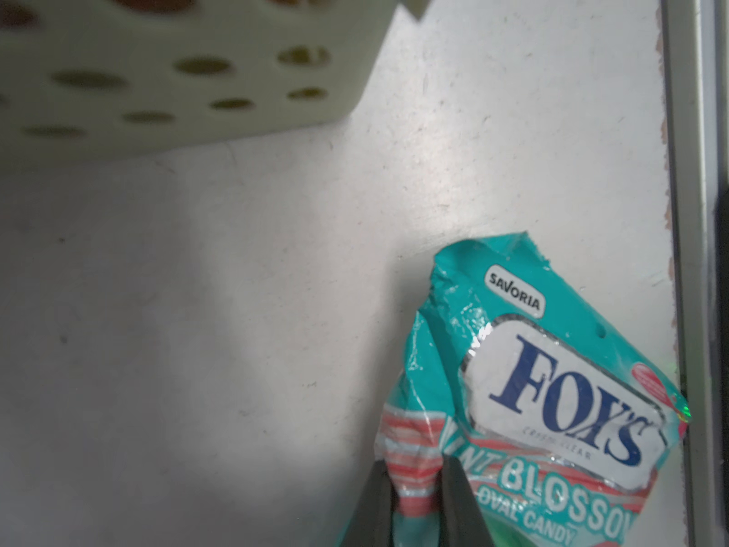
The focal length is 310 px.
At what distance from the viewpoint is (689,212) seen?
0.117 meters

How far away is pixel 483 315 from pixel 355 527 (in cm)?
5.5

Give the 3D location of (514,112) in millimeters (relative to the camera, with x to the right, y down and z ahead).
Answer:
(50, -50, 99)

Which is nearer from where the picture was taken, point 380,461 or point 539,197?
point 380,461

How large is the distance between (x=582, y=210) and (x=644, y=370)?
0.057 meters

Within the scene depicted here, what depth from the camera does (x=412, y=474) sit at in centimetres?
7.3

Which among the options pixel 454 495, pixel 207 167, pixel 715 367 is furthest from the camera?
pixel 715 367

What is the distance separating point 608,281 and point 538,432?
0.227 feet

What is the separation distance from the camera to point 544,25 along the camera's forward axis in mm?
98

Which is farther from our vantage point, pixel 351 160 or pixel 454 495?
pixel 351 160

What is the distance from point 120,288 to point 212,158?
4.0 cm

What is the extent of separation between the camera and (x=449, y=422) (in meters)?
0.078

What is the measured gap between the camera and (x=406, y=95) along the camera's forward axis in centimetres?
9.2

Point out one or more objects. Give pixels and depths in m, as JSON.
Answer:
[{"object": "glossy teal plastic candy bag", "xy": [553, 402], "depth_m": 0.084}]

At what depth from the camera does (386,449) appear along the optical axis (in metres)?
0.076

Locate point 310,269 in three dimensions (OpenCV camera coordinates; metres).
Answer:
(-0.015, -0.001, 0.094)

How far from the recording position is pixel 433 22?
0.091 meters

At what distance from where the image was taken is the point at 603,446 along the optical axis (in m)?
0.089
